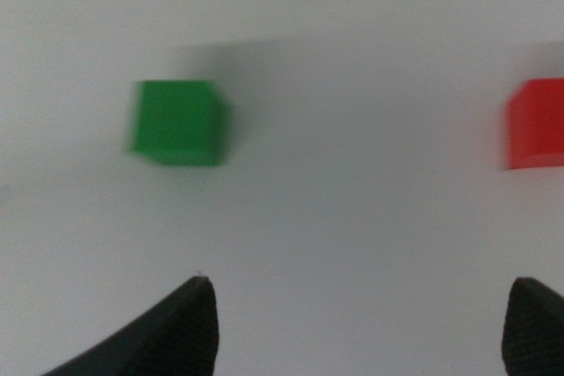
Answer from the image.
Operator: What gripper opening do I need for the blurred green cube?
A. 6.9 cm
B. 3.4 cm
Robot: A
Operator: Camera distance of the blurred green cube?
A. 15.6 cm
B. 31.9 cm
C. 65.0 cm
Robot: B
